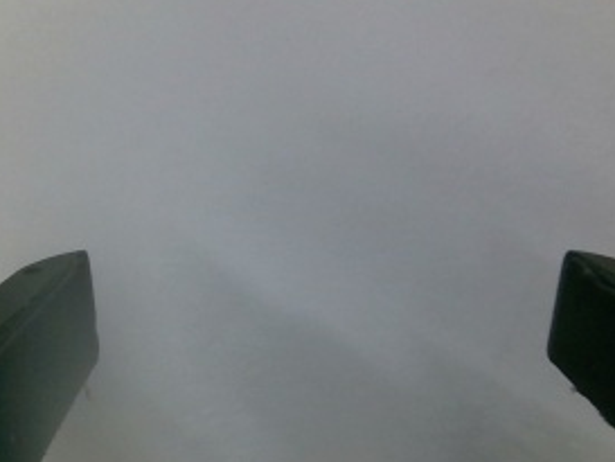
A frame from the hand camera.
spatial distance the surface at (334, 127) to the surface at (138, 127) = 68 mm
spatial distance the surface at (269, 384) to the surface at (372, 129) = 92 mm
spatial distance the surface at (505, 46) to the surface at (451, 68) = 25 mm
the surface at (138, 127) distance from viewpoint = 169 mm
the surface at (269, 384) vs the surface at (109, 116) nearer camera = The surface at (269, 384)
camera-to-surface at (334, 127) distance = 169 mm
